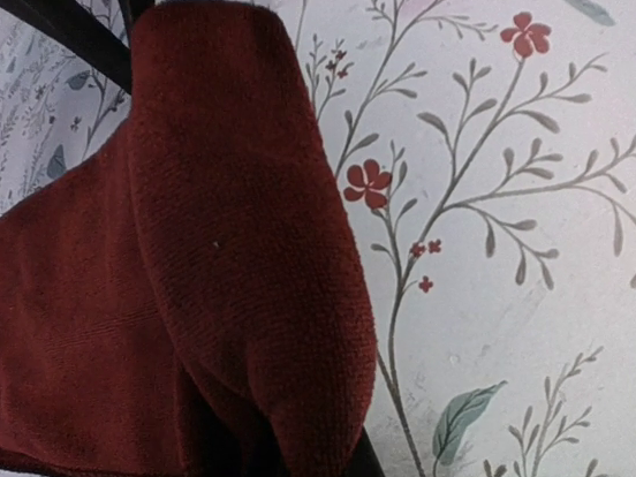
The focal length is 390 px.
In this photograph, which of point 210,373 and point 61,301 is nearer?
point 210,373

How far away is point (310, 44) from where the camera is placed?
0.135m

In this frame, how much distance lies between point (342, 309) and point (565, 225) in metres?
0.065

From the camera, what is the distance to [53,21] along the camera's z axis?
0.298 feet

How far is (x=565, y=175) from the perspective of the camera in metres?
0.093

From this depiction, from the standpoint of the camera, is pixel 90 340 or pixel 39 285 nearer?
pixel 90 340

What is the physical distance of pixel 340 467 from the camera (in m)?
0.067

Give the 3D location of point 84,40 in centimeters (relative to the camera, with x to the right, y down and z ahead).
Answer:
(-7.5, -6.2, 9.9)

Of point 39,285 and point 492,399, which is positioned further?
point 39,285

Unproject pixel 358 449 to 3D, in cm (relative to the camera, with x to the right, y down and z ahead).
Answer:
(0.8, 4.3, 7.2)

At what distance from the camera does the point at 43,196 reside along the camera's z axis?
16.9 cm

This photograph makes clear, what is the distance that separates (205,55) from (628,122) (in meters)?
0.120

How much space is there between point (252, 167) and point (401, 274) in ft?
0.164

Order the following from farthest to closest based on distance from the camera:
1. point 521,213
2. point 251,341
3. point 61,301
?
point 61,301
point 521,213
point 251,341

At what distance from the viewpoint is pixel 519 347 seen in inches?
3.52

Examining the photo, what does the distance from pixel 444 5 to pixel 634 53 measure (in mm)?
68

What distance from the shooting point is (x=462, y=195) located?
4.06 inches

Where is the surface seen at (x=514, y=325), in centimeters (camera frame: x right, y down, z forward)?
(5.0, 2.3, 9.1)

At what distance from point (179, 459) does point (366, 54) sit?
14.8 centimetres

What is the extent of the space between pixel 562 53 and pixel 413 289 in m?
0.088

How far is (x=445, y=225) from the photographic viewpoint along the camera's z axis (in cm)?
10.4

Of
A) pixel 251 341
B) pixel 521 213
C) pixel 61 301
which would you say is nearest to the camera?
pixel 251 341

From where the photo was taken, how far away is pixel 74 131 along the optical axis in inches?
7.43
